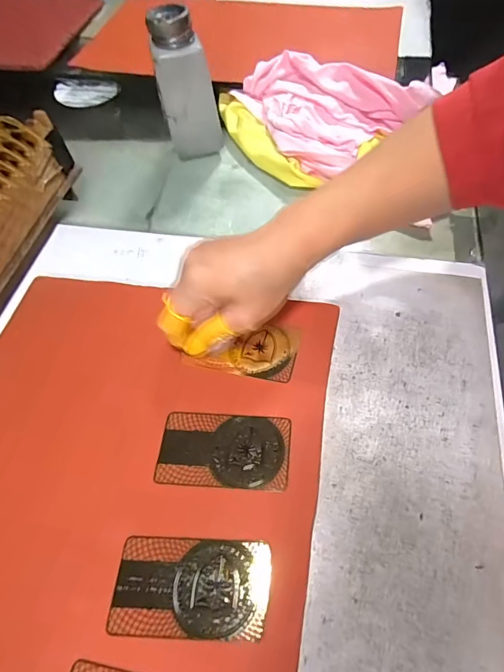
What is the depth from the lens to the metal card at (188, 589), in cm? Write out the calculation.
Edges: (114, 587), (269, 595)
True size across the view ≈ 8.8 cm
Size in pixels = √((269 - 114)² + (595 - 587)²) = 155 px
Focal length ≈ 420 px
Depth = focal length · true size / size in pixels = 420 · 8.8 / 155 = 23.8 cm
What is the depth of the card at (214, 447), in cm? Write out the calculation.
Edges: (159, 449), (288, 457)
True size across the view ≈ 8.6 cm
Size in pixels = √((288 - 159)² + (457 - 449)²) = 129 px
Depth = focal length · true size / size in pixels = 420 · 8.6 / 129 = 28.0 cm
